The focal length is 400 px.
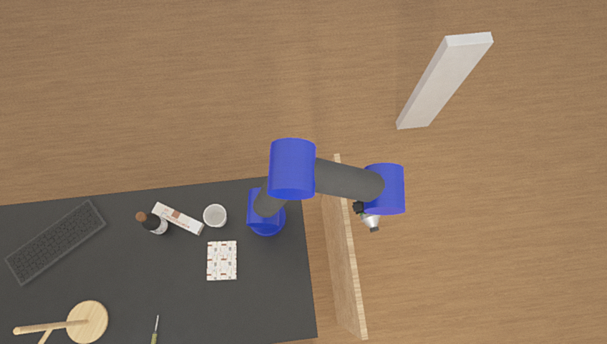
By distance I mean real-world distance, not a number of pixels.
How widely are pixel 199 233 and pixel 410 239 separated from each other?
1200 mm

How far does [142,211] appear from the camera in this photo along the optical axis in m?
1.532

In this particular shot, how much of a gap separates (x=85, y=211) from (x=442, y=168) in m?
1.830

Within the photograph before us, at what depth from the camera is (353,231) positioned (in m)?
2.184

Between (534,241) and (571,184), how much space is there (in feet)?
1.396

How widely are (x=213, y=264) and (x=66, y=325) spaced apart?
1.610 ft

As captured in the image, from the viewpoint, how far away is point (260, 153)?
7.577 ft

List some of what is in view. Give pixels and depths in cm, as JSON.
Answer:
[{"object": "keyboard", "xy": [55, 242], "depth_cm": 147.4}, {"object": "bottle", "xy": [154, 223], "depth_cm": 136.2}, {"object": "box", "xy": [222, 260], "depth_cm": 146.0}]

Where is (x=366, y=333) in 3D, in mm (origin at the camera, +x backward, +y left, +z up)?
(-1276, -202, -521)

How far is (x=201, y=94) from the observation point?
2415 millimetres

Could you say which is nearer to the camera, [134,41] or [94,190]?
[94,190]

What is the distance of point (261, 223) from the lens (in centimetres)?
131.1

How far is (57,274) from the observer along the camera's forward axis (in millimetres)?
1457

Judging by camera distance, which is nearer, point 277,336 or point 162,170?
point 277,336

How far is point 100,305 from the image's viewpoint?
1414 mm

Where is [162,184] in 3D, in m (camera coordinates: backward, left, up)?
(-2.243, 0.801, -0.071)

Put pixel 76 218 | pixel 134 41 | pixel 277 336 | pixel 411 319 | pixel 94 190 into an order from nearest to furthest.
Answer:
pixel 277 336 < pixel 76 218 < pixel 411 319 < pixel 94 190 < pixel 134 41

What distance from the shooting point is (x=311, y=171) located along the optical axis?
0.896 metres
